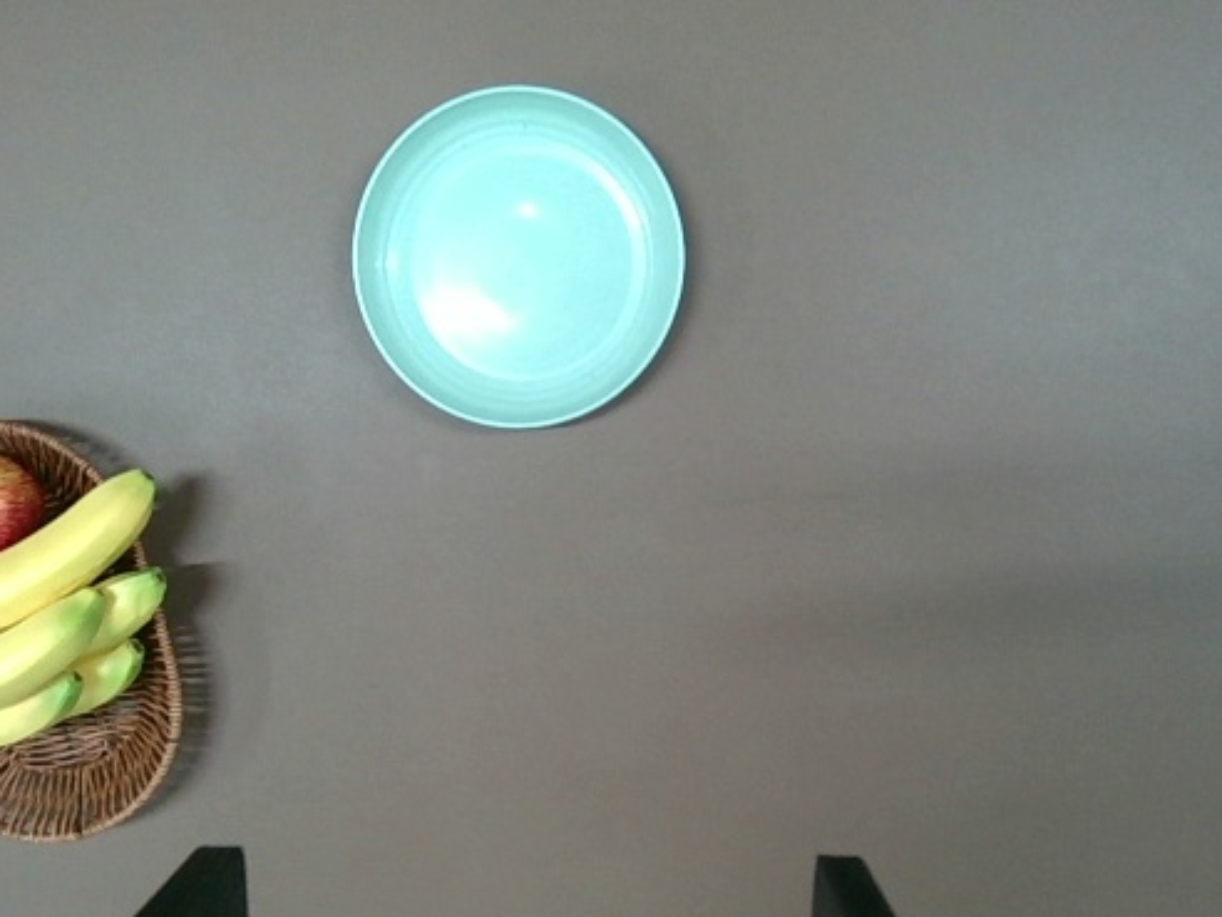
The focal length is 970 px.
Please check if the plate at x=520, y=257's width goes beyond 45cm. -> no
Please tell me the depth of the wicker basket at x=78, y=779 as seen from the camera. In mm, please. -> about 647mm
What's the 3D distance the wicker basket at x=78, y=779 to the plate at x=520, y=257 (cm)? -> about 45.5cm
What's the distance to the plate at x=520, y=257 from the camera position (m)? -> about 0.590m
